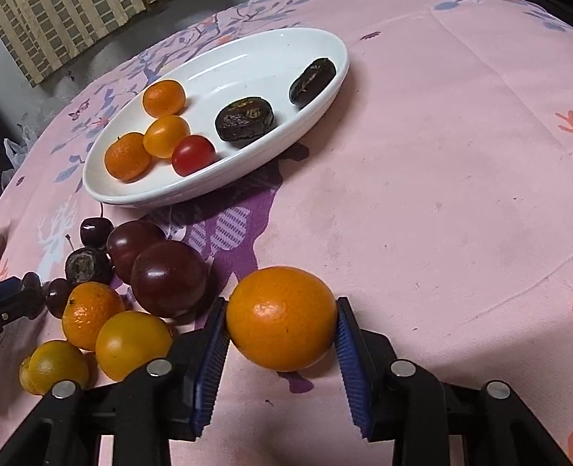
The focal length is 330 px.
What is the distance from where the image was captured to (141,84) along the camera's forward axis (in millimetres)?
466

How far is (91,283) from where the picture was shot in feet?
0.552

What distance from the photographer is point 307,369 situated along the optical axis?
4.99 inches

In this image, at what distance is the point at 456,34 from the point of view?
23.6 cm

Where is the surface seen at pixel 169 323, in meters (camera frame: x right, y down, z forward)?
(-0.063, 0.049, 0.165)

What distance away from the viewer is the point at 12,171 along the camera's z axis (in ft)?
3.237

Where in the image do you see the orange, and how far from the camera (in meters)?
[282,326], 0.100 meters

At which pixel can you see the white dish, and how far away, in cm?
[259,66], 31.3 cm

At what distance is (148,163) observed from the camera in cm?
25.4

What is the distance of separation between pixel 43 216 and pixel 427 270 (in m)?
0.405

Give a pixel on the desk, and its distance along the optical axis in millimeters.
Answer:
(467, 234), 134 millimeters

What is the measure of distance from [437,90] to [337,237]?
137mm

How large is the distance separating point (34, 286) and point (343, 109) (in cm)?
28.6

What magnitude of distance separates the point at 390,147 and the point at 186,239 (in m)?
0.140

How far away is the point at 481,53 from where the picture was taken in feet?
0.683

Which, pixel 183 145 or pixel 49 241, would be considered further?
pixel 49 241

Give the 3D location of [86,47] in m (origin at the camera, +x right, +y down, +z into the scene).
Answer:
(-0.778, -0.718, 0.950)

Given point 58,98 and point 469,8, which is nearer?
point 469,8

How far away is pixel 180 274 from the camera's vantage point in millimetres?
147

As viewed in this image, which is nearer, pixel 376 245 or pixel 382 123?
pixel 376 245
